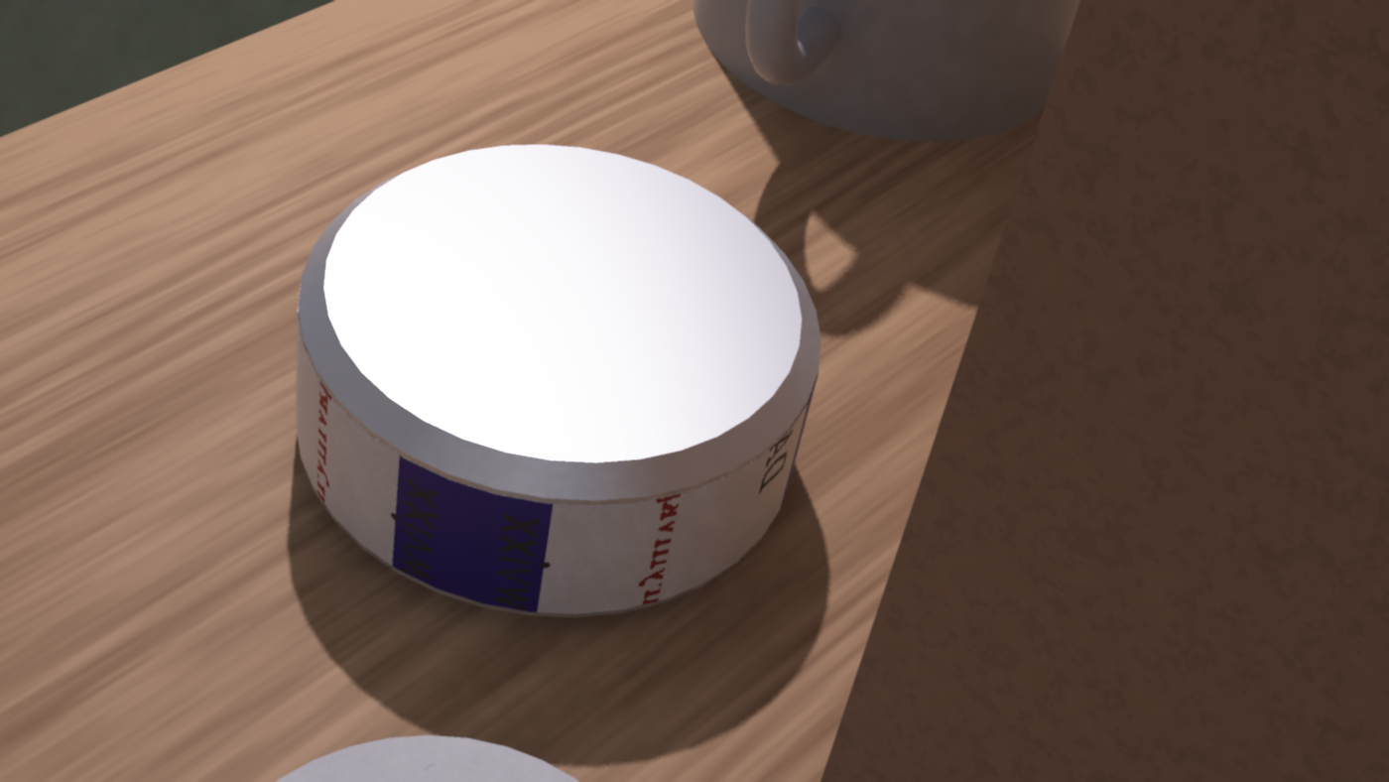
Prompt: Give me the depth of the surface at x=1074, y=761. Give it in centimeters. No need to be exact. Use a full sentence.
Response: Seen from the camera, the surface at x=1074, y=761 lies at a depth of 23 centimeters.

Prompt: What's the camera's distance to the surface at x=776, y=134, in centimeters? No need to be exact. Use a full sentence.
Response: The surface at x=776, y=134 has a depth from the camera of 41 centimeters.

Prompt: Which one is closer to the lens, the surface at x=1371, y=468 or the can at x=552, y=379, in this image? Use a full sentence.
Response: Of the two, the surface at x=1371, y=468 and the can at x=552, y=379, the one nearest the camera is the surface at x=1371, y=468.

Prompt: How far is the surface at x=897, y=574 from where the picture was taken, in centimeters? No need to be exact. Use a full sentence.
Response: Measured from the camera, the surface at x=897, y=574 is 23 centimeters away.

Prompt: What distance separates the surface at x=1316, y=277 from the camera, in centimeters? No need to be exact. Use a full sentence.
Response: The camera sees the surface at x=1316, y=277 at a depth of 18 centimeters.

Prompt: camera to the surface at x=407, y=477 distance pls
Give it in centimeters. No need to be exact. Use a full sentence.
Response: The surface at x=407, y=477 appears at a camera distance of 29 centimeters.

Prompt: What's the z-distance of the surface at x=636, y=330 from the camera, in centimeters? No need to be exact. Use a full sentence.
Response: The distance from the camera to the surface at x=636, y=330 is 31 centimeters.

